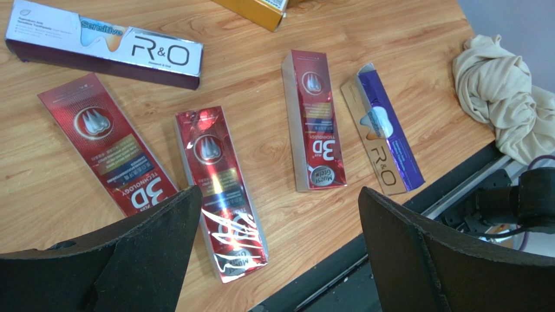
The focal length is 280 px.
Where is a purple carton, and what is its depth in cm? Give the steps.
Pixel: (378, 126)
Opposite edges: (356, 75), (406, 191)
Apparent size = √((406 - 356)² + (191 - 75)²) = 126 px
Real size ≈ 18.3 cm
Distance from the camera = focal length · real size / apparent size = 280 · 18.3 / 126 = 40.7 cm
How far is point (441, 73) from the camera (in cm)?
55.1
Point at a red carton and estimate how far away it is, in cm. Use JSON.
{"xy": [101, 133], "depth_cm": 28.6}
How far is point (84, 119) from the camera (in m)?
0.283
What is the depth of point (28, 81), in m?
0.306
